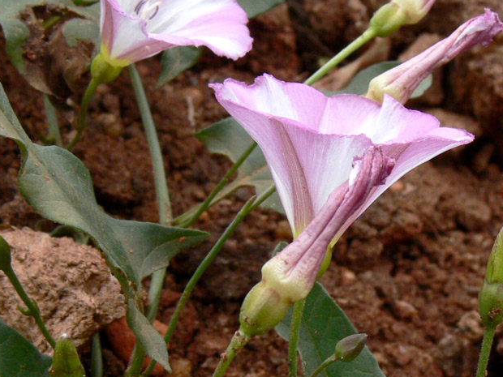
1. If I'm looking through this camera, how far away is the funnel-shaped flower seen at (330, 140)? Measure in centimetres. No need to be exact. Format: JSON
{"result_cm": 12}
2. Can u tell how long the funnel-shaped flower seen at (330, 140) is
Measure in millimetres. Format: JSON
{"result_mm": 24}
